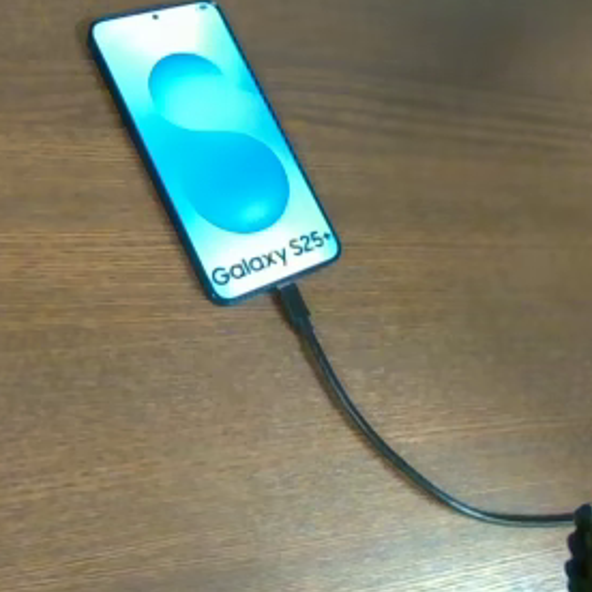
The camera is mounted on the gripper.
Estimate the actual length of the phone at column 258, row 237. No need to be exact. roughly 16 centimetres
